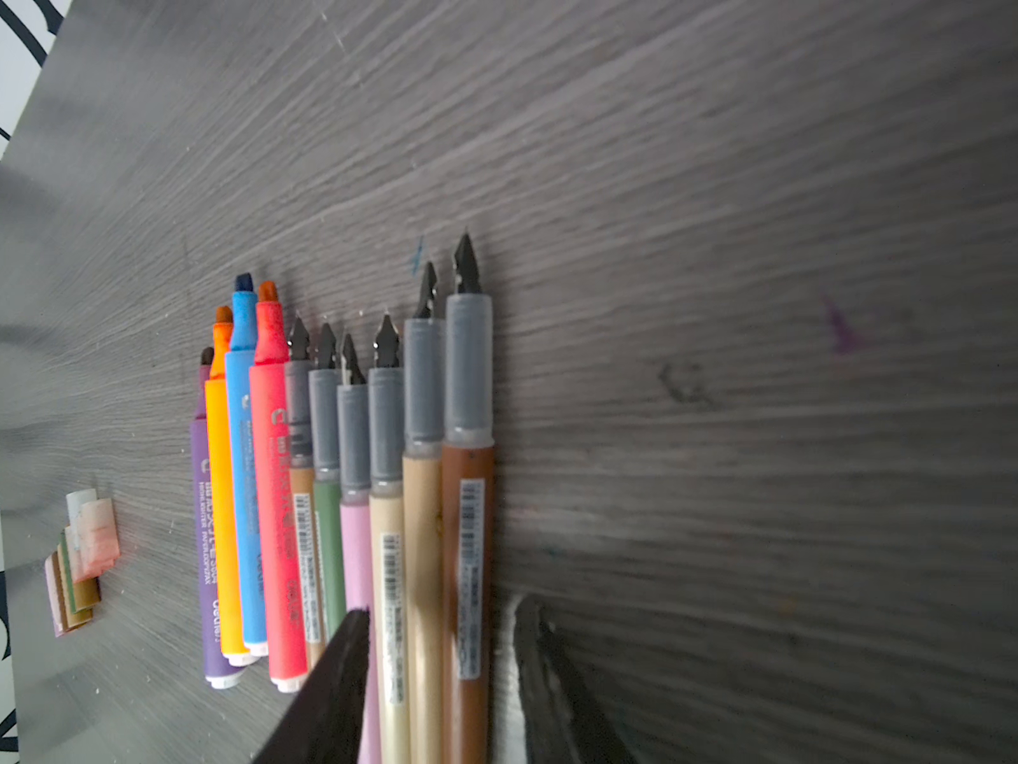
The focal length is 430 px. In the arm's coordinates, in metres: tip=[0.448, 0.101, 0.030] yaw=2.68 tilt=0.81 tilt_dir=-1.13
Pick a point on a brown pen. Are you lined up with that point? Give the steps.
Brown pen: at (467, 530)
Spot straight below the gripper: (458, 618)
Error right in the picture ≈ 0.003 m
Error up in the picture ≈ 0.019 m
Picture right, in the arm's axes = (cos(yaw), sin(yaw)) = (cos(2.68), sin(2.68)) = (-0.895, 0.445)
Picture up, in the arm's axes = (-sin(yaw), cos(yaw)) = (-0.445, -0.895)
Move = error right * picture right + error up * picture up = 0.003 * (-0.895, 0.445) + 0.019 * (-0.445, -0.895) = (-0.011, -0.016) m
Goal = tip + move = (0.448, 0.101) + (-0.011, -0.016) = (0.437, 0.085) m
Length of the move = sqrt((-0.011)^2 + (-0.016)^2) = 0.019 m
Lined up (within 0.02 m)? 0.019 < 0.02, so yes
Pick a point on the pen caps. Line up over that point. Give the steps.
Pen caps: at (79, 561)
Spot straight below the gripper: (458, 618)
Error right in the picture ≈ -0.306 m
Error up in the picture ≈ -0.058 m, ignoring height (the point only appears above the landing spot because of the viewpoint)
Picture right, in the arm's axes = (cos(yaw), sin(yaw)) = (cos(2.68), sin(2.68)) = (-0.895, 0.445)
Picture up, in the arm's axes = (-sin(yaw), cos(yaw)) = (-0.445, -0.895)
Move = error right * picture right + error up * picture up = -0.306 * (-0.895, 0.445) + (-0.058) * (-0.445, -0.895) = (0.300, -0.084) m
Goal = tip + move = (0.448, 0.101) + (0.300, -0.084) = (0.748, 0.017) m
Length of the move = sqrt(0.300^2 + (-0.084)^2) = 0.312 m
Lined up before the move (within 0.02 m)? 0.312 >= 0.02, so no
